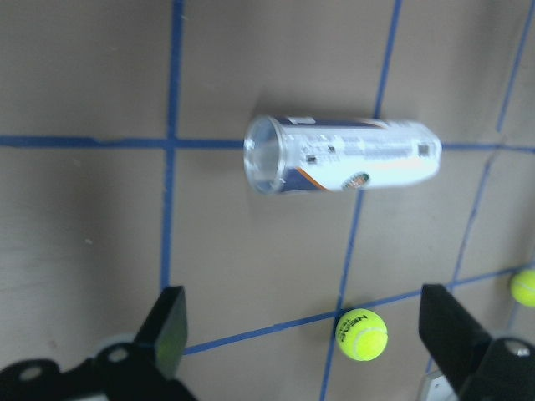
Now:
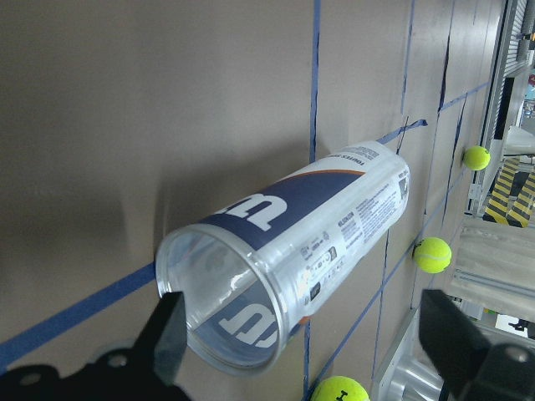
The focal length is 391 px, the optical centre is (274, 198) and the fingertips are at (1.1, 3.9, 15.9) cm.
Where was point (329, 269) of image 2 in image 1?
[327, 157]
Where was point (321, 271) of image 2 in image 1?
[319, 154]
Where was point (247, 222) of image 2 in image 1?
[287, 119]
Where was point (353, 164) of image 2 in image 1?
[382, 124]
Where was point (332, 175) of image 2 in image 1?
[359, 122]
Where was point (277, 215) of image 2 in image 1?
[306, 123]
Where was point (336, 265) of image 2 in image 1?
[333, 158]
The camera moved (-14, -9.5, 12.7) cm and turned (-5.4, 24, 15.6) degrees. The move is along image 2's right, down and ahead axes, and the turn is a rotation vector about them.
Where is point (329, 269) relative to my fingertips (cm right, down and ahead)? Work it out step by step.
In image 1: (327, 157)
Lens distortion: small
Corrected for the turn = (327, 157) rotated by (5.4, -24, -15.6) degrees = (142, 127)
Shift in x = 142 - 329 = -187 px
Pixels from centre = 142 - 274 = -132 px
Depth = (focal length × move right - pixels from centre × move ahead) / shift = (391 × (-14) - (-132) × 12.7) / (-187) = (-5474 - (-1676.4)) / (-187) = -3797.6 / (-187) = 20.3 cm
Right of the camera = (x - centre x) × depth / focal length = (329 - 274) × 20.3 / 391 = 2.9 cm
Down from the camera = (y - centre y) × depth / focal length = (269 - 198) × 20.3 / 391 = 3.7 cm
From the fingertips = (right, down, depth) - fingertips = (2.9, 3.7, 20.3) - (1.1, 3.9, 15.9) = (1.8, -0.2, 4.4) cm
Is that point where the fingertips would close? no
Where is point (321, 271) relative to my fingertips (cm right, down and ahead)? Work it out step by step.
In image 1: (319, 154)
Lens distortion: small
Corrected for the turn = (319, 154) rotated by (5.4, -24, -15.6) degrees = (132, 125)
Shift in x = 132 - 321 = -189 px
Pixels from centre = 132 - 274 = -142 px
Depth = (focal length × move right - pixels from centre × move ahead) / shift = (391 × (-14) - (-142) × 12.7) / (-189) = (-5474 - (-1803.4)) / (-189) = -3670.6 / (-189) = 19.4 cm
Right of the camera = (x - centre x) × depth / focal length = (321 - 274) × 19.4 / 391 = 2.3 cm
Down from the camera = (y - centre y) × depth / focal length = (271 - 198) × 19.4 / 391 = 3.6 cm
From the fingertips = (right, down, depth) - fingertips = (2.3, 3.6, 19.4) - (1.1, 3.9, 15.9) = (1.2, -0.3, 3.5) cm
Is that point where the fingertips would close? no
